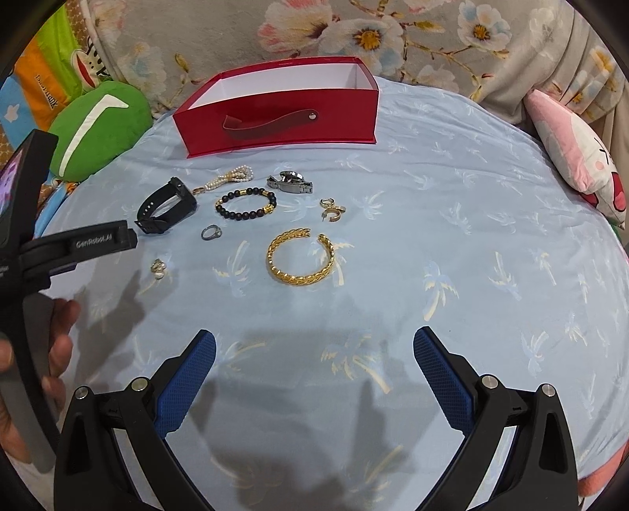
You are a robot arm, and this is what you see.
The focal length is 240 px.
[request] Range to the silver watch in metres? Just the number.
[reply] 0.269
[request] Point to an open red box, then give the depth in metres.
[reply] (283, 117), 0.295 m
